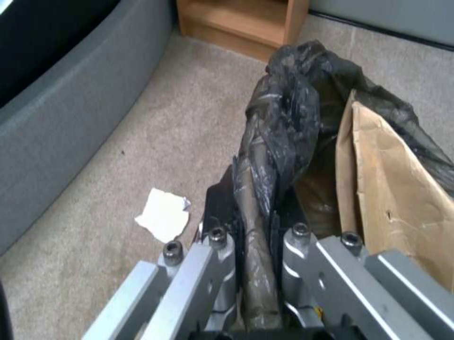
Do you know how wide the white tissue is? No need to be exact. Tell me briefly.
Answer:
For the white tissue, the width is 109 mm.
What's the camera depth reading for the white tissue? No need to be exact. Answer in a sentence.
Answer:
Judging by eye, the white tissue is 536 mm from the camera.
